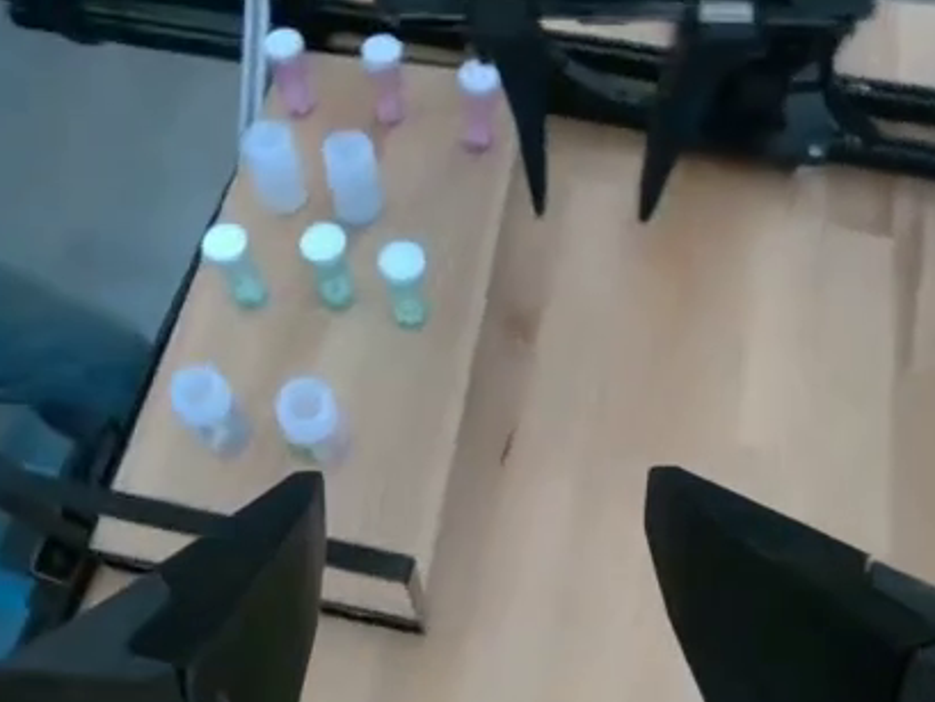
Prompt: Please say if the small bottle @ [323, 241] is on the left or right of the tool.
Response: Left, judging by the image.

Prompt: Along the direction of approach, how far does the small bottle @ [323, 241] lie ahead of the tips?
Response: Approx. 343 mm.

